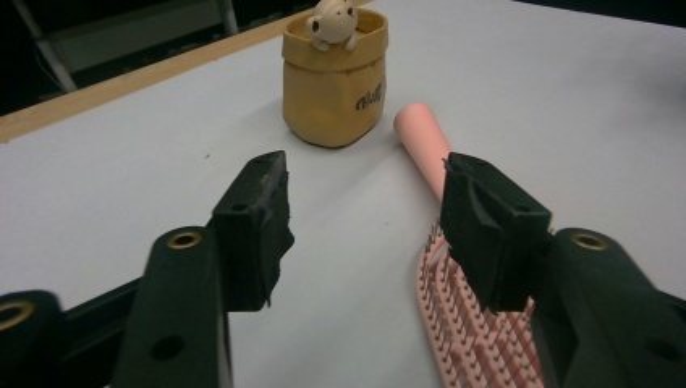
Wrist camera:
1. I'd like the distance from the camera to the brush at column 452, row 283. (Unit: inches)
roughly 6.7 in
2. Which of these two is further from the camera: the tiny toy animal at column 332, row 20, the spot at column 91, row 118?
the spot at column 91, row 118
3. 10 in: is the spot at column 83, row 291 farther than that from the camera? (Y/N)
N
